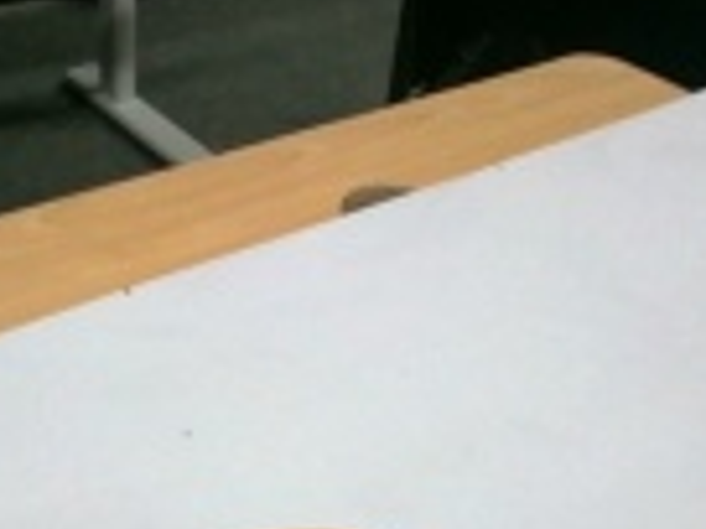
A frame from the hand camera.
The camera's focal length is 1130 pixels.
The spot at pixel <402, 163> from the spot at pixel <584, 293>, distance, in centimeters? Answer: About 14.4 centimeters
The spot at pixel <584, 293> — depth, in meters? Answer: About 0.446 meters
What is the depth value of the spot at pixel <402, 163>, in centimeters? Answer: About 55.9 centimeters
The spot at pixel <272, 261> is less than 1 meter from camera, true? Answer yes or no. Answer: Yes
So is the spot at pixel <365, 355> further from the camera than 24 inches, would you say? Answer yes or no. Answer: No
